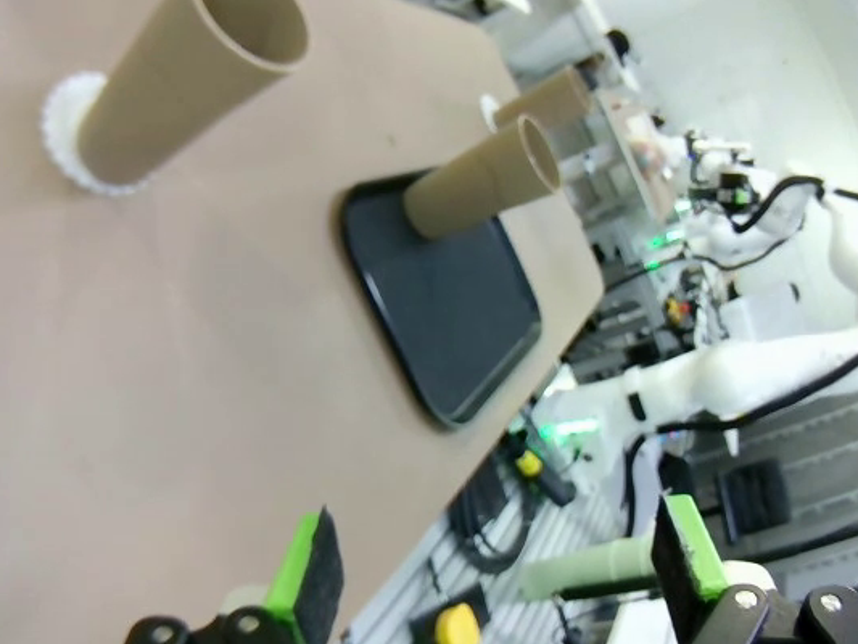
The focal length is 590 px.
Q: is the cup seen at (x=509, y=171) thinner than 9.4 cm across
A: yes
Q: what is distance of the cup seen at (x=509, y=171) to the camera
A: 55.3 cm.
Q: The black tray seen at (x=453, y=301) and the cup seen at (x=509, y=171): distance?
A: About 17.1 cm, straight-line.
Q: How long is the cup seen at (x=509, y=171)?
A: It comes to about 17.0 cm.
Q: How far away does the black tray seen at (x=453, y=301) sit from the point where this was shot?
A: Somewhere near 65.8 cm.
